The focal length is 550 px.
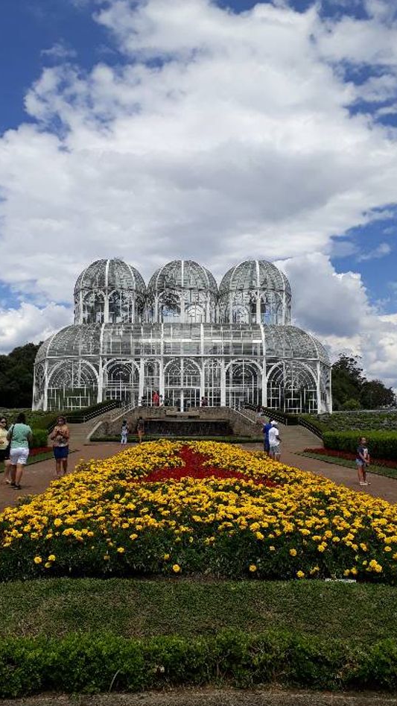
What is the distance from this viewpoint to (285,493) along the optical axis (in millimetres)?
8979

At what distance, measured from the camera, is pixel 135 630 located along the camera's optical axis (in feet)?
15.2

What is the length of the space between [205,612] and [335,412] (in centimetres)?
3741

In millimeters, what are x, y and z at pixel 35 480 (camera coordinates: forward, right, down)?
(13485, -4020, 3140)

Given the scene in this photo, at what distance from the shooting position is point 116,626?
15.4 feet

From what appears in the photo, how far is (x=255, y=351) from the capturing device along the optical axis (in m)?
43.3

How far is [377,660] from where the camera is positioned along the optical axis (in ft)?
13.1

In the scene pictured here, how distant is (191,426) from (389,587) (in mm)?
27483

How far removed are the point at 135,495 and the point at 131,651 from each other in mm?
4813

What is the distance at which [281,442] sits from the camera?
90.0 feet

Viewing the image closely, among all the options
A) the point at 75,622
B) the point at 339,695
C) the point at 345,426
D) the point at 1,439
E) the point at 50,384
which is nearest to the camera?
the point at 339,695

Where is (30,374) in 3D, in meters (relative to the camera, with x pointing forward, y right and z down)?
(60.66, -18.55, 2.40)

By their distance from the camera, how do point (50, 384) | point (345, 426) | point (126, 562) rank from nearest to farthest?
point (126, 562) < point (345, 426) < point (50, 384)

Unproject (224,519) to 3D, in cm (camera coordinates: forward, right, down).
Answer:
(723, 34, 219)

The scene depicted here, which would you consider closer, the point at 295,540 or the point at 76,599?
the point at 76,599

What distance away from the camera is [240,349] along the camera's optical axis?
43538mm

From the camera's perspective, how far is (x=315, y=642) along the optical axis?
4215 mm

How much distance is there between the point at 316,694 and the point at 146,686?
1189 millimetres

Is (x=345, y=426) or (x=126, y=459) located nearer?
(x=126, y=459)

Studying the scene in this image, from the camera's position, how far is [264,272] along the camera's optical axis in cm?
5299

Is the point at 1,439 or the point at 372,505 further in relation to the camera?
the point at 1,439

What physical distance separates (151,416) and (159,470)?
23353mm

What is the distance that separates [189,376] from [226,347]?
3.81 metres
